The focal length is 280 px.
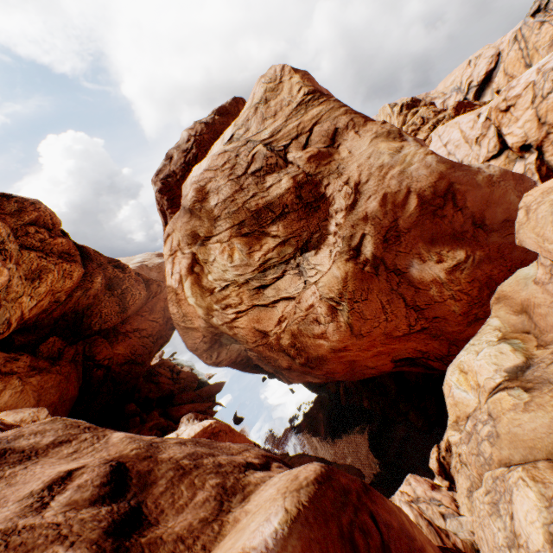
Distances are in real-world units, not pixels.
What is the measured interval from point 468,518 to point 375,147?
63.4 feet

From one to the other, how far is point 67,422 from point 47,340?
103 ft

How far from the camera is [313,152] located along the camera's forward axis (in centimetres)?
2045

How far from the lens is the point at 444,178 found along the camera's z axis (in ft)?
52.0

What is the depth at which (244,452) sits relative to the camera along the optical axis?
5.94 metres

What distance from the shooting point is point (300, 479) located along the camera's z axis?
359 centimetres

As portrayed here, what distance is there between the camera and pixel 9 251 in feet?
74.4

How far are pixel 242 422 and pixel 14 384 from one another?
25468mm

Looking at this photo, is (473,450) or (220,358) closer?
(473,450)

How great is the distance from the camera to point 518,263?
1558cm

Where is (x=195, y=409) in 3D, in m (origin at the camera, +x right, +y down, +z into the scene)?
(-12.53, 20.57, 42.88)

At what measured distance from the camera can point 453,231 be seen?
16125mm

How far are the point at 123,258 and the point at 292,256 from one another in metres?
38.9

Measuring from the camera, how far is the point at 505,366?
9633 millimetres

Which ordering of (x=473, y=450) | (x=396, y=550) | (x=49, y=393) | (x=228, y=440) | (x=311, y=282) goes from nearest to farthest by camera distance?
(x=396, y=550)
(x=473, y=450)
(x=228, y=440)
(x=311, y=282)
(x=49, y=393)

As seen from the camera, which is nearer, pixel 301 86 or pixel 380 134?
pixel 380 134

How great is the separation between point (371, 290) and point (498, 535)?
11235 millimetres

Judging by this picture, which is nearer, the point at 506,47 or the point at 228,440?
the point at 228,440

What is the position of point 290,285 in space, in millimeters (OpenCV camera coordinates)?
(964, 613, 18688)

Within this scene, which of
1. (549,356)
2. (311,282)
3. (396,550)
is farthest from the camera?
(311,282)

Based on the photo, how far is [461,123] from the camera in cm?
4631

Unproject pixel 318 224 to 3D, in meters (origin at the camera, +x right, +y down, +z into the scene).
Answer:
(2.87, -3.59, 18.97)

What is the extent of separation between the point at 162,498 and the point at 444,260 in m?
17.4
